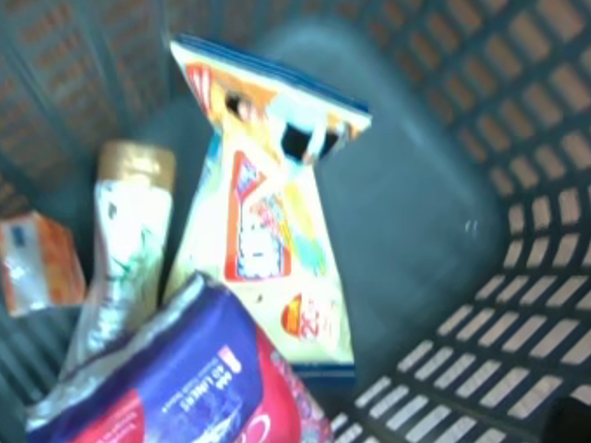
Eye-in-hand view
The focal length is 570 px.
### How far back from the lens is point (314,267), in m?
0.362 m.

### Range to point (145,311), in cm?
34.0 cm.

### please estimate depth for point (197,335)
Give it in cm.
28.7 cm.

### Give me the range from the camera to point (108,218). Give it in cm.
32.3 cm.

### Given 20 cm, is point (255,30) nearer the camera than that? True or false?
False.

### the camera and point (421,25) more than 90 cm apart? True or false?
False.

